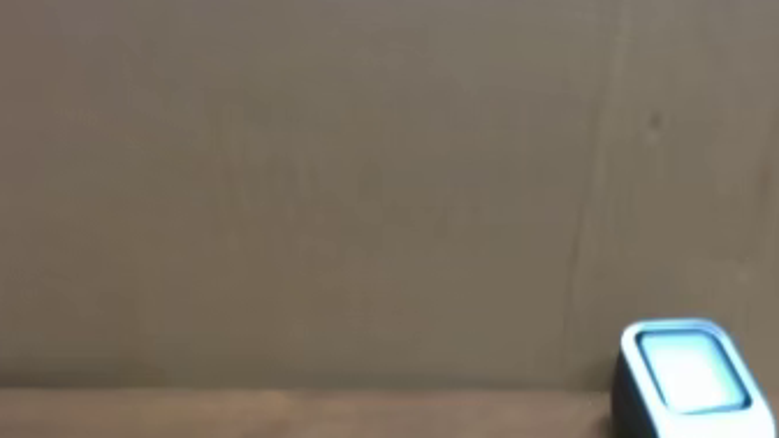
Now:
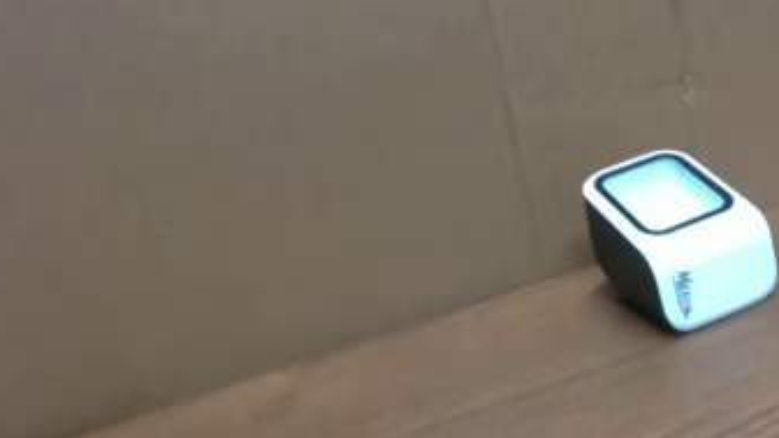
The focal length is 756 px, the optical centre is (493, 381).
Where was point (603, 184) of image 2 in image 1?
[642, 340]
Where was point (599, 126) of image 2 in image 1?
[655, 273]
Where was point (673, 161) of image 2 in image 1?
[710, 339]
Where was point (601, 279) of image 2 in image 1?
[606, 411]
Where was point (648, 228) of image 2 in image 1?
[668, 403]
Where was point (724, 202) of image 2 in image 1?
[743, 400]
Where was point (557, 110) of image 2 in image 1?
[623, 247]
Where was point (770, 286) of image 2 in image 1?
out of view
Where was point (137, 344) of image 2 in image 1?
[154, 321]
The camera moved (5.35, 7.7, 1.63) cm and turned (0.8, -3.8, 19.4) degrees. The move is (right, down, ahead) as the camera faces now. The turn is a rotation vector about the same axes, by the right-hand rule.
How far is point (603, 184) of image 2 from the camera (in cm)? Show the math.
Same point in image 1: (642, 340)
Lens distortion: small
Corrected for the turn = (642, 340) rotated by (-0.8, 3.8, -19.4) degrees = (673, 294)
Disparity in y = 294 − 184 = 110 px
Pixels from centre = 294 − 381 = -87 px
Depth = (focal length × move down − pixels from centre × move ahead) / disparity = (756 × 7.7 − (-87) × 1.63) / 110 = (5821.2 − (-141.81)) / 110 = 5963.01 / 110 = 54.2 cm
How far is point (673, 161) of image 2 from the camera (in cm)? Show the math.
Same point in image 1: (710, 339)
Lens distortion: small
Corrected for the turn = (710, 339) rotated by (-0.8, 3.8, -19.4) degrees = (739, 269)
Disparity in y = 269 − 161 = 108 px
Pixels from centre = 269 − 381 = -112 px
Depth = (focal length × move down − pixels from centre × move ahead) / disparity = (756 × 7.7 − (-112) × 1.63) / 108 = (5821.2 − (-182.56)) / 108 = 6003.76 / 108 = 55.6 cm
